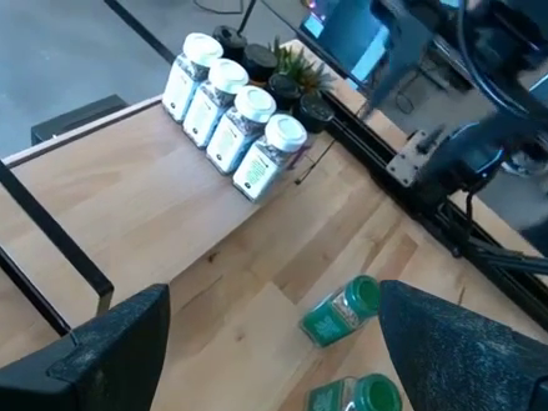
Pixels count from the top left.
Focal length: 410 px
The gripper lines up with the lid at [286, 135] by moving to the right.
Toward the green-lidded jar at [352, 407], the lid must move in the image in this vertical direction: down.
The gripper backs away from the green-lidded jar by moving to the left.
